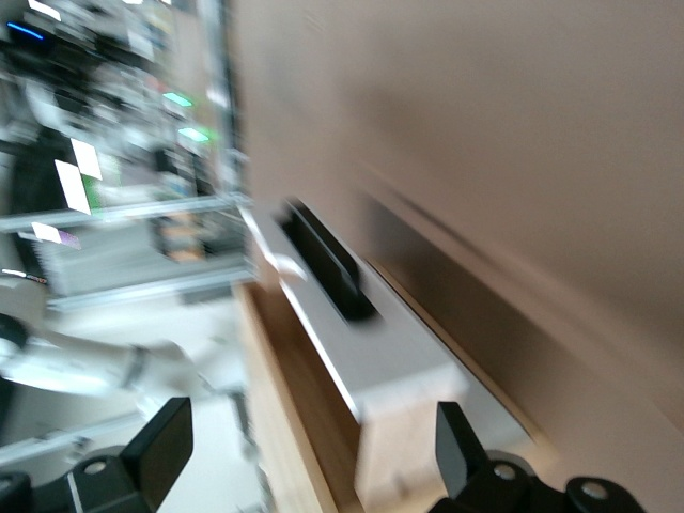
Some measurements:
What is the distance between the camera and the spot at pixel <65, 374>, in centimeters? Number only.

79.1

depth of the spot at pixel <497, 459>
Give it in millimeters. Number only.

112

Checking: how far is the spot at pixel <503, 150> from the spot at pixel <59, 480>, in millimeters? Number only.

356

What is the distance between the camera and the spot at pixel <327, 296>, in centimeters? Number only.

33.9

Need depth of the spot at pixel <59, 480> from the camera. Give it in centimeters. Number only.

10.4

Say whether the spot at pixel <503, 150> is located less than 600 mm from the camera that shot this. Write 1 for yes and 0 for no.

1

